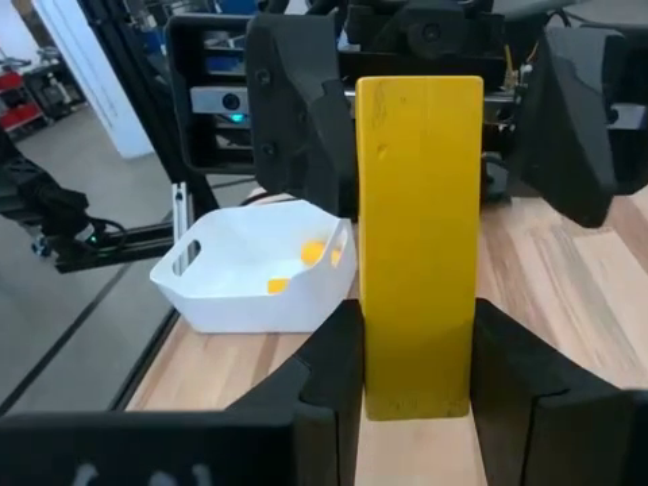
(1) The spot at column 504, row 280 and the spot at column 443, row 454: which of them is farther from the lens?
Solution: The spot at column 504, row 280 is deeper.
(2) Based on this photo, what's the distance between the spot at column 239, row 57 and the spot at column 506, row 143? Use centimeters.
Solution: Looks like 10.3 centimeters.
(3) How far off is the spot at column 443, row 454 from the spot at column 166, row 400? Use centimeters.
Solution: 26.5 centimeters
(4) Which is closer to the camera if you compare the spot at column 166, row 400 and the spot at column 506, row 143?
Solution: the spot at column 506, row 143
